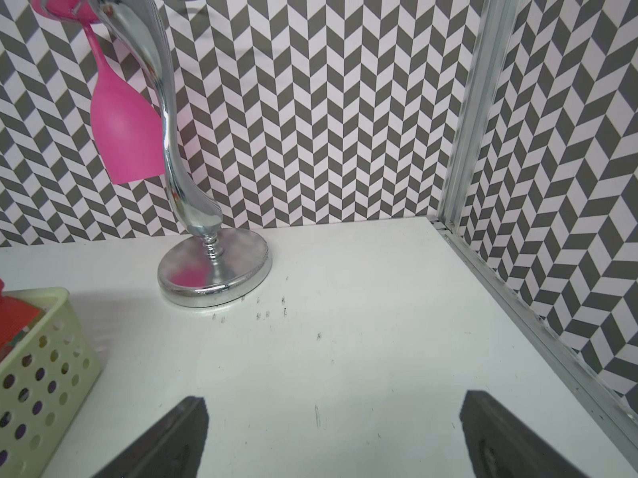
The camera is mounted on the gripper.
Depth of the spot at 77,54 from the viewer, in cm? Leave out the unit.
33.9
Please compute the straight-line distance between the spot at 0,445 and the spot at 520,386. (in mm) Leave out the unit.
390
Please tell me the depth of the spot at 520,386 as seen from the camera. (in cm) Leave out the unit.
24.4
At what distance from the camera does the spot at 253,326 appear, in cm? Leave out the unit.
30.0
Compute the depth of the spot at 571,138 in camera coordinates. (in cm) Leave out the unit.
30.6
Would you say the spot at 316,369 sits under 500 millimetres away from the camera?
yes
